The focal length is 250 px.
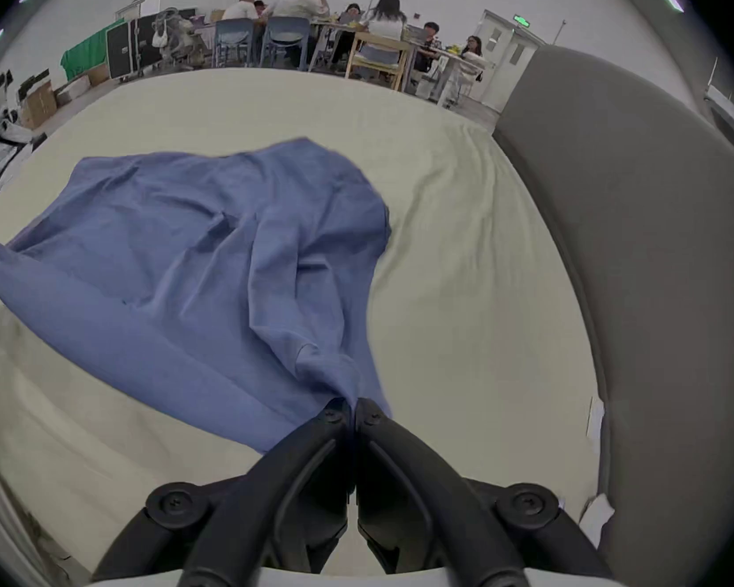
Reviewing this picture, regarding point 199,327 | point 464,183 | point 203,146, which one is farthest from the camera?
point 464,183

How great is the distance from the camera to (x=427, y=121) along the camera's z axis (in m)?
0.653

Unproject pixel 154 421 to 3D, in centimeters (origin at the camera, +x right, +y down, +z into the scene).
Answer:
(-19.7, 11.9, 15.7)

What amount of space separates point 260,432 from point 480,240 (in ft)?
1.298

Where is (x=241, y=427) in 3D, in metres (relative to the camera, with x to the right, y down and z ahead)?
(-0.090, 0.097, 0.150)

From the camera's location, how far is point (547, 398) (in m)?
0.268

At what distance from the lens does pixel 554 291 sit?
382 mm

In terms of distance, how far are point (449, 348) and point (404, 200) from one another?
23.9 cm

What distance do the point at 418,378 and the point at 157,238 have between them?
1.015 feet

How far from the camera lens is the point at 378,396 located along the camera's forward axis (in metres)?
0.224

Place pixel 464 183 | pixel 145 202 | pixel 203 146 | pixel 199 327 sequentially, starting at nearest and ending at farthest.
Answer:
pixel 199 327
pixel 145 202
pixel 203 146
pixel 464 183

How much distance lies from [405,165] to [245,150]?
11.59 inches

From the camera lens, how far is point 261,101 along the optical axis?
0.499 metres

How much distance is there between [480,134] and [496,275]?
2.340 feet

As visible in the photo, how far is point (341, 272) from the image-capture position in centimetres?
28.0

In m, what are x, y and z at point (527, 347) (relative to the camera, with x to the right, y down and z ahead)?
(0.223, 0.073, 0.300)

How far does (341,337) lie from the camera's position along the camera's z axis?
211 millimetres

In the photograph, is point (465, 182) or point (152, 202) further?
point (465, 182)

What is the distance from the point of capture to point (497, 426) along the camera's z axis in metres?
0.234

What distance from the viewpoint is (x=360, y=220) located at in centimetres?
31.2

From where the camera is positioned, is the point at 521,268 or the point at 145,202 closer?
the point at 145,202

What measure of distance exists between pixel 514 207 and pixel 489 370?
1.347 ft

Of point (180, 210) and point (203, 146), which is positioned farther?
point (203, 146)
